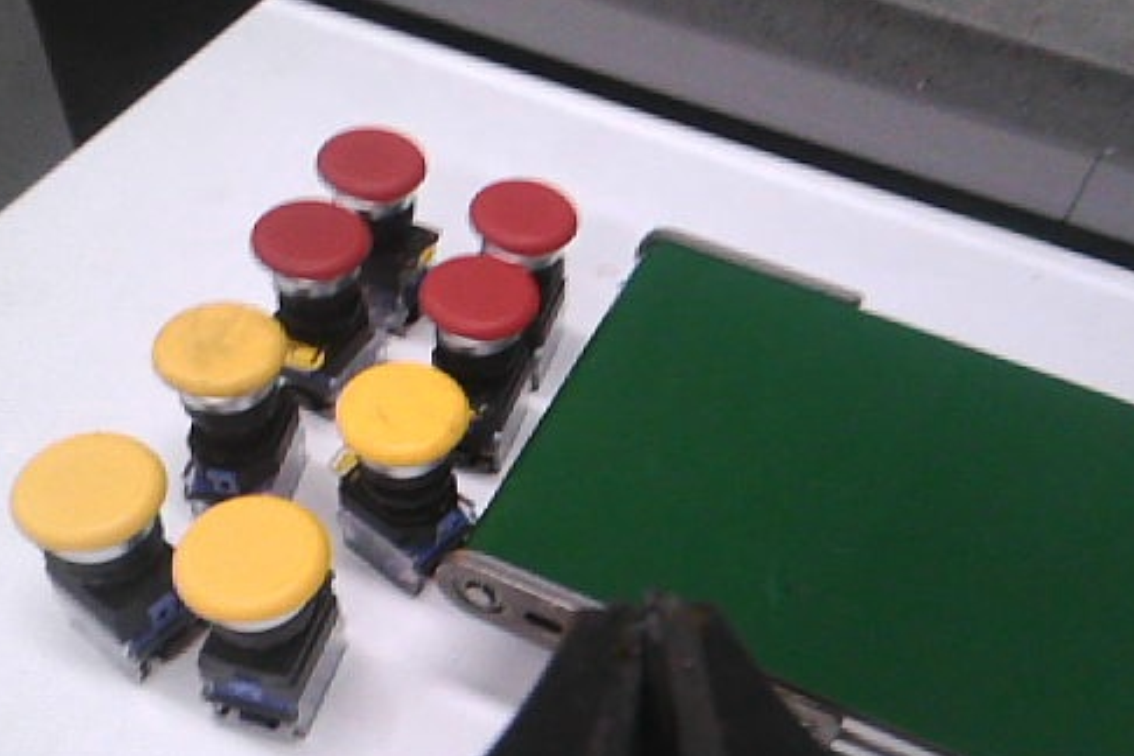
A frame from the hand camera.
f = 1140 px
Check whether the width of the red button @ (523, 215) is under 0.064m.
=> Yes
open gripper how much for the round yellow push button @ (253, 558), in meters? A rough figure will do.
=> About 0.04m
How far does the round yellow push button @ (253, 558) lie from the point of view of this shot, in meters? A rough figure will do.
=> About 0.30m
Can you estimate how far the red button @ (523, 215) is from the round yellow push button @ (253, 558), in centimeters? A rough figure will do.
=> About 16cm
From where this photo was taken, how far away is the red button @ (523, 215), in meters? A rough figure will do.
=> About 0.39m
